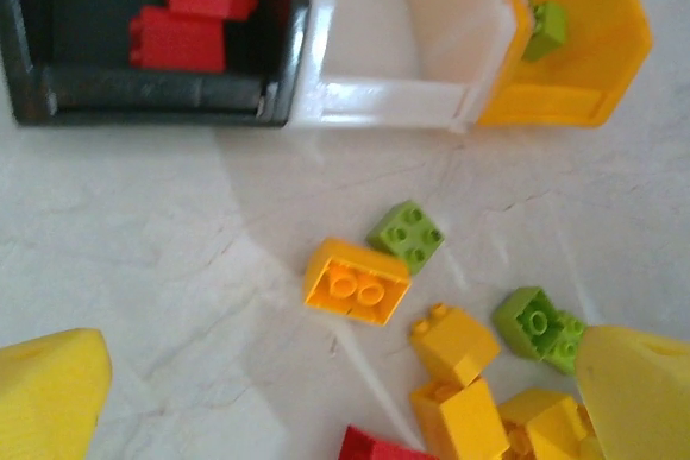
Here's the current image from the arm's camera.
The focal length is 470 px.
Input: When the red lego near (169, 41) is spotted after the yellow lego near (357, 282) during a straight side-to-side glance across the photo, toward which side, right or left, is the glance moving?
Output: left
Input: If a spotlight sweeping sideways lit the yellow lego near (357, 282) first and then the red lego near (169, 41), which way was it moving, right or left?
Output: left
